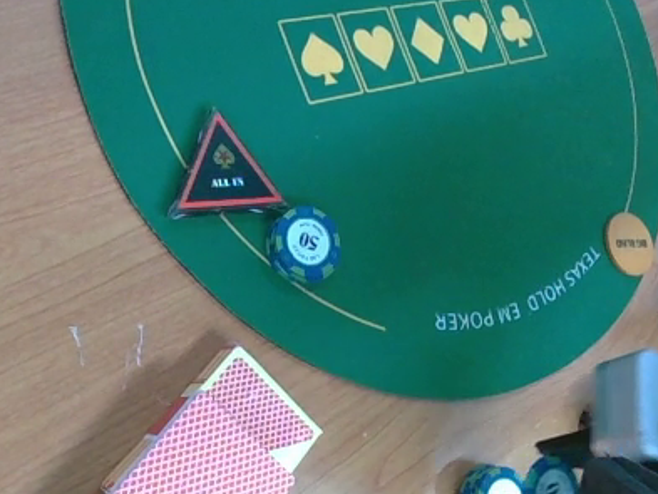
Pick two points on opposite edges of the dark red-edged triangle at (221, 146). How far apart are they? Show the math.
True span ≈ 5.5 cm
Opposite edges: (218, 112), (227, 210)
Span in the image = √((227 - 218)² + (210 - 112)²) = 98 px
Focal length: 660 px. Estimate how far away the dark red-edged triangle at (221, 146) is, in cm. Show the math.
Distance from the camera = focal length × true span / span in the image = 660 × 5.5 / 98 = 37.0 cm
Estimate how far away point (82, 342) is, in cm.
31.7
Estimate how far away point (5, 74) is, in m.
0.328
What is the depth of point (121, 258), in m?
0.334
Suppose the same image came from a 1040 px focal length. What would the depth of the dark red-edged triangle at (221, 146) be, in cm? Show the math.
Distance from the camera = focal length × true span / span in the image = 1040 × 5.5 / 98 = 58.4 cm
